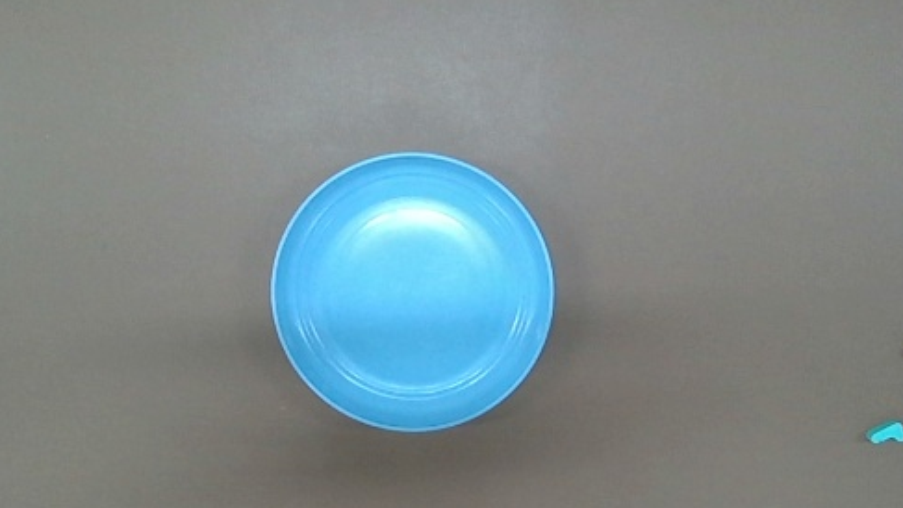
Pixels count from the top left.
How wide is the blue plate seen at (412,288), so I know how far to open the claw (inches)? Round it. About 8 in
How far into the scene is the blue plate seen at (412,288), counting from the camera (inches)? Round it. About 20 in
